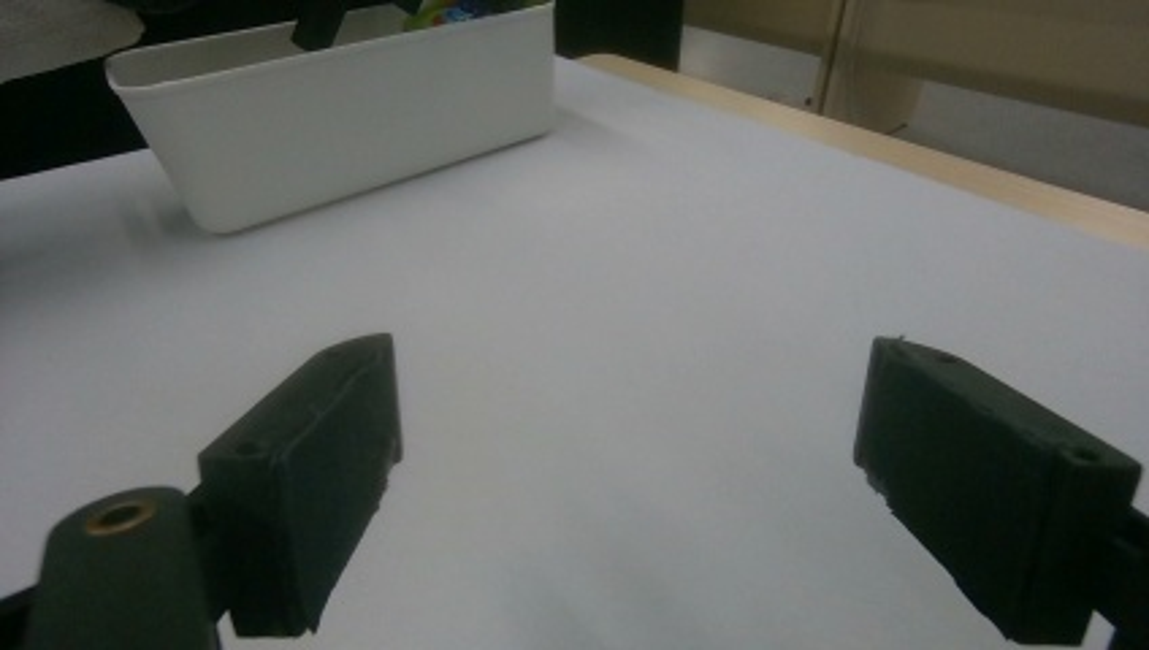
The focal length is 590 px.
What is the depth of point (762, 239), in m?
0.342
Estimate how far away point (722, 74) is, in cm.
269.3
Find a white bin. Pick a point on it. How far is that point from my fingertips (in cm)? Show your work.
Where the fingertips would meet: pixel (620, 359), depth ≈ 11.2 cm
White bin: pixel (337, 115), depth ≈ 36.4 cm
Forward = object depth - fingertip depth = 36.4 - 11.2 = 25.2 cm
Right of the fingertips ≈ -15.6 cm
Down from the fingertips ≈ -13.7 cm
Distance = √(forward² + right² + down²) = √(25.2² + (-15.6)² + (-13.7)²) = 32.7 cm
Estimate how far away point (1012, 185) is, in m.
0.428
